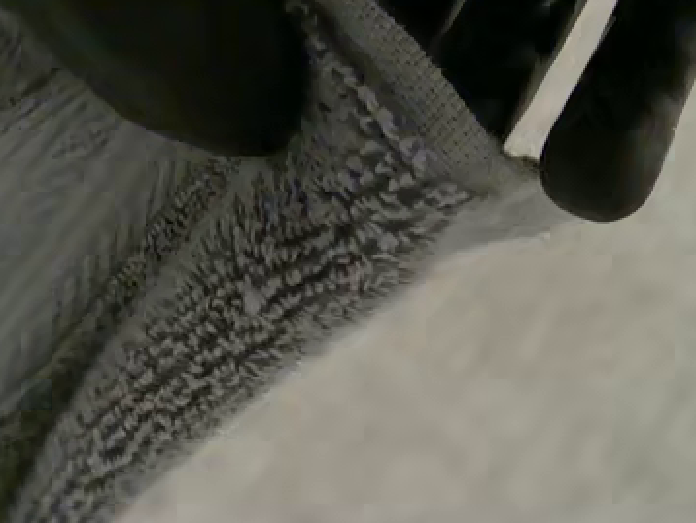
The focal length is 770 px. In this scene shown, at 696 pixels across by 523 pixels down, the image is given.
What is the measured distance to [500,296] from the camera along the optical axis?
0.661 metres

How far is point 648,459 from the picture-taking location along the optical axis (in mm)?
625

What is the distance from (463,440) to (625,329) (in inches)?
6.44

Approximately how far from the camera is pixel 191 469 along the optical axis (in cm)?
70.0

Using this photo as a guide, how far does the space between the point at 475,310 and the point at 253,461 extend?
0.236 meters

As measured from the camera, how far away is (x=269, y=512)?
681 mm

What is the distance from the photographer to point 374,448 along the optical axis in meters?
0.670

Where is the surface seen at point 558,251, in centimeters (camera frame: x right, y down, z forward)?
(18.1, -0.9, 65.5)

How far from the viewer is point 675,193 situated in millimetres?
641

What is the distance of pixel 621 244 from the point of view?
646mm

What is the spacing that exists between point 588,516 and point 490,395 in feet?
0.400

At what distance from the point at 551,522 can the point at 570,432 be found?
0.243 ft

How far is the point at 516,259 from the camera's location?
66.2 centimetres

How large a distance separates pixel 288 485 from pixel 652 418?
0.311 m

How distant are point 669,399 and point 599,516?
11.0cm

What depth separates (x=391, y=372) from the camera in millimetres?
673

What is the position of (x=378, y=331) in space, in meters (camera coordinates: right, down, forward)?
(0.027, 0.061, 0.678)

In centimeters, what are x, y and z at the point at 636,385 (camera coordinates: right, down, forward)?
(23.7, 10.2, 63.2)
